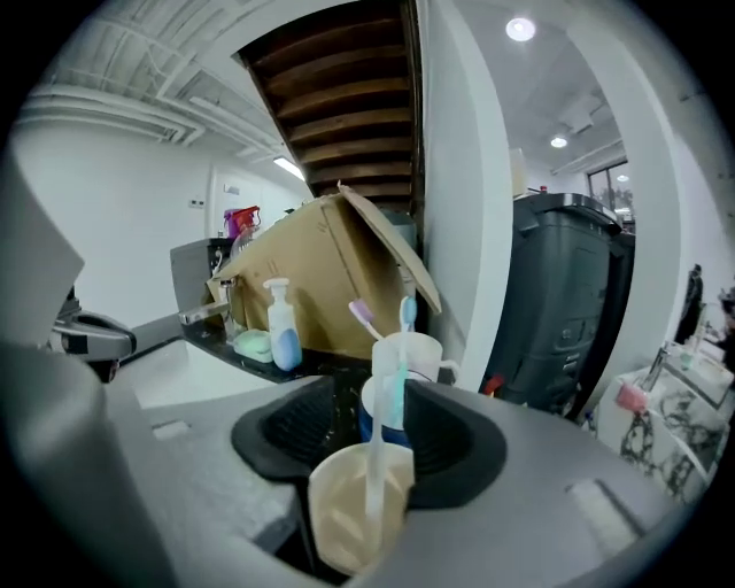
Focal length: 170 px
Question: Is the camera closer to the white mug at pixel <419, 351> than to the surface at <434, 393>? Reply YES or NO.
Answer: NO

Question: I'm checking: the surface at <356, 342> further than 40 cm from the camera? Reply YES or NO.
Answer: NO

